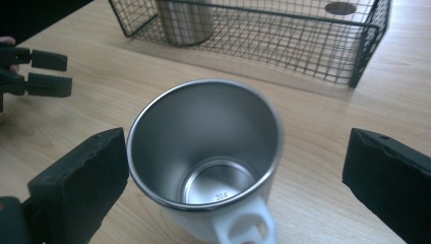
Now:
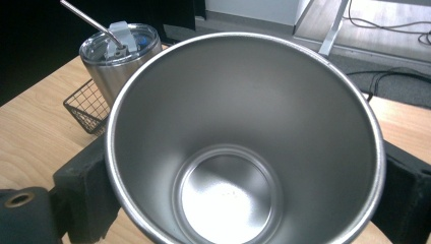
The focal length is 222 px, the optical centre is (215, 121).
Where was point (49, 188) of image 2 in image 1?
[96, 76]
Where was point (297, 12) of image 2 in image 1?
out of view
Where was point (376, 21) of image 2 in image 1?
out of view
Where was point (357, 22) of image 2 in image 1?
out of view
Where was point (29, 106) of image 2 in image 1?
[66, 29]
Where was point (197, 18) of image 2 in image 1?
out of view
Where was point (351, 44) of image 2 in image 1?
hidden
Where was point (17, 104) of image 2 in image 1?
[55, 29]
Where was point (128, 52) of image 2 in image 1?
out of view
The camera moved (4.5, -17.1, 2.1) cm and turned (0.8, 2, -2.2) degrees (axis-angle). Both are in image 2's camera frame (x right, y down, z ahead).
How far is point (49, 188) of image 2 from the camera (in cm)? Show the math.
Match in image 1: (96, 76)
Lens distortion: small
With the camera's turn undone = (96, 76) rotated by (-0.8, -2, 2.2) degrees = (88, 74)
Parallax in y = 74 - 188 = -114 px
Pixels from centre = 74 - 121 = -47 px
Depth = (focal length * move down - pixels from centre * move ahead) / parallax = (222 * (-17.1) - (-47) * 2.1) / (-114) = (-3796.2 - (-98.7)) / (-114) = -3697.5 / (-114) = 32.4 cm
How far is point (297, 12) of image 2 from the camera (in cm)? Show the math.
Match in image 1: out of view, so can't triangulate
Depth by eye ~ 158.8 cm
